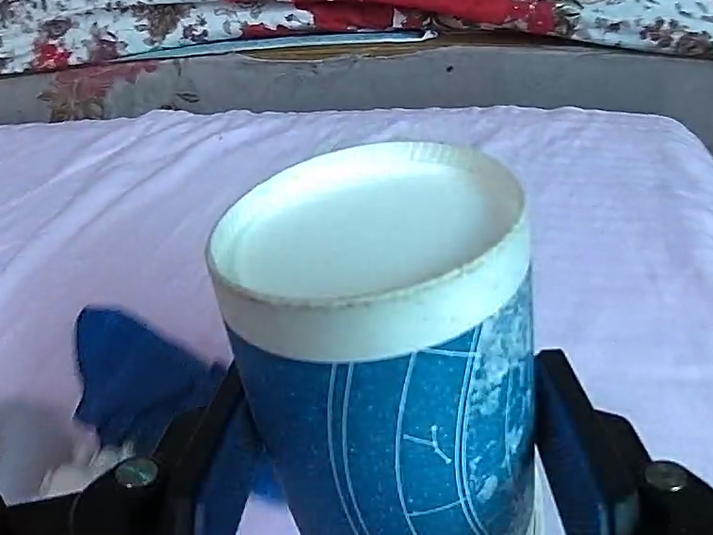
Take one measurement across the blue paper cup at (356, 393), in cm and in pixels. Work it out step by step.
Real size ≈ 4.6 cm
Opposite edges: (246, 398), (532, 386)
Apparent size = √((532 - 246)² + (398 - 386)²) = 286 px
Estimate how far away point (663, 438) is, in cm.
21.1
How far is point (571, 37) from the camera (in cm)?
42.5
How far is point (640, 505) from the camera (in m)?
0.068
